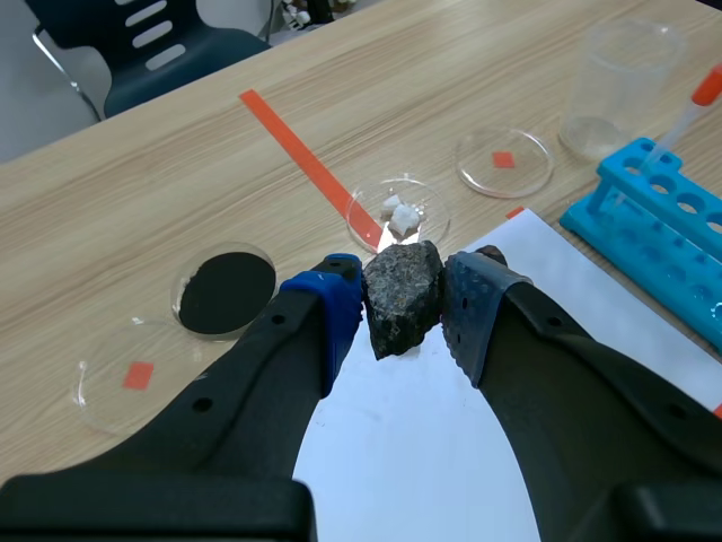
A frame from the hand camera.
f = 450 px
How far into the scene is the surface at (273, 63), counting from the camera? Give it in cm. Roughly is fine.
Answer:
Approx. 55 centimetres.
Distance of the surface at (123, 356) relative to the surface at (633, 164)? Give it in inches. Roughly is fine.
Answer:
Approx. 16 inches.
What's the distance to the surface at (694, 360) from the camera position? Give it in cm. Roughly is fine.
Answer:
Approx. 31 centimetres.
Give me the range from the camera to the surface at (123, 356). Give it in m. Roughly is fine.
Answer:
Approx. 0.34 metres.
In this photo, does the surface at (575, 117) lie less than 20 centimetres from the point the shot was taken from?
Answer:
Nope.
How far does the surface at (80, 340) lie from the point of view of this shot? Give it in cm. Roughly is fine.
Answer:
Approx. 36 centimetres.
